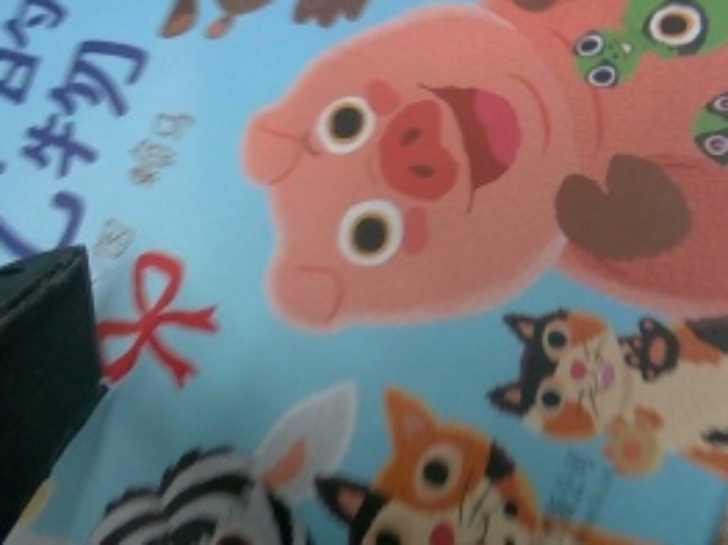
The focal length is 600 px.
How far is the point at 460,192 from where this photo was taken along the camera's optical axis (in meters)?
0.09

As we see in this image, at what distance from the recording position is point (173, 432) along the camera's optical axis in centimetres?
9.2

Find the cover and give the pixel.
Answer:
(411, 170)

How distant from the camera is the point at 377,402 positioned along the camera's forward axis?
0.277 feet

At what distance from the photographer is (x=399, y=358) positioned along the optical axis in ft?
0.28

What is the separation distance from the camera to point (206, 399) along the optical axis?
9.1 cm

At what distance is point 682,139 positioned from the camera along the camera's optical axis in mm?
81

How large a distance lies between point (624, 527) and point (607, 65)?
6.1 centimetres

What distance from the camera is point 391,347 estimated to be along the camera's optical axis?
0.281ft

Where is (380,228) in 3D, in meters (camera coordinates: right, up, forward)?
(0.002, 0.007, 0.090)

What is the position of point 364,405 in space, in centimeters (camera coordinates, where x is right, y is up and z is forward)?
(0.0, -1.8, 8.5)

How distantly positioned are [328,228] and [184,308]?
0.03 m

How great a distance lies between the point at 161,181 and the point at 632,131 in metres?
0.08

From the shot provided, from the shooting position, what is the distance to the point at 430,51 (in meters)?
0.09

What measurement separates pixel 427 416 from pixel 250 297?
0.106ft
